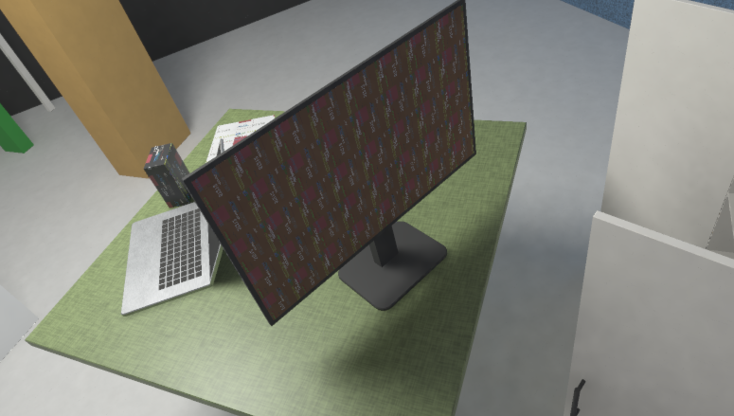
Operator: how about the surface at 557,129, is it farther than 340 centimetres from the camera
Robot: no
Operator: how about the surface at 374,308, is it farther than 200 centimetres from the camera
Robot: no
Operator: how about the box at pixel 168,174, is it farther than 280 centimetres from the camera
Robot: no
